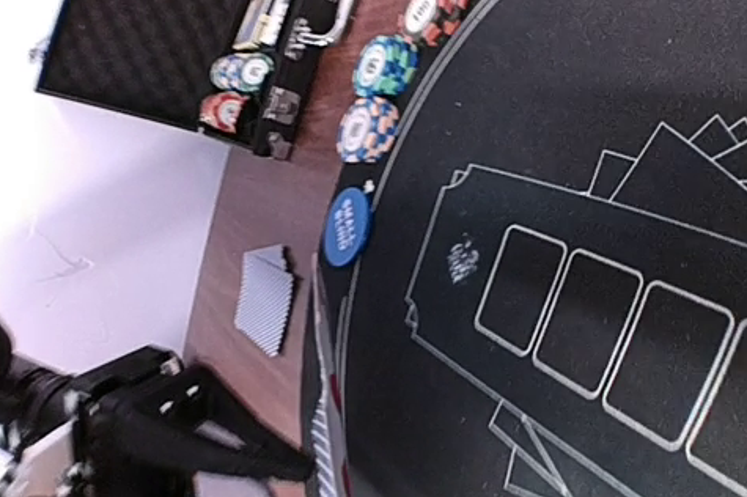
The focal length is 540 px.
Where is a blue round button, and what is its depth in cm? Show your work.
Pixel: (345, 235)
Edges: (338, 265), (357, 189)
Apparent span = √((357 − 338)² + (265 − 189)²) = 78 px
True span ≈ 4.7 cm
Distance from the camera = focal length × true span / apparent span = 540 × 4.7 / 78 = 32.5 cm
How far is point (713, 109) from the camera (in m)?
0.141
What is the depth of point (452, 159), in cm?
25.4
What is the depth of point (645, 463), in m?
0.145
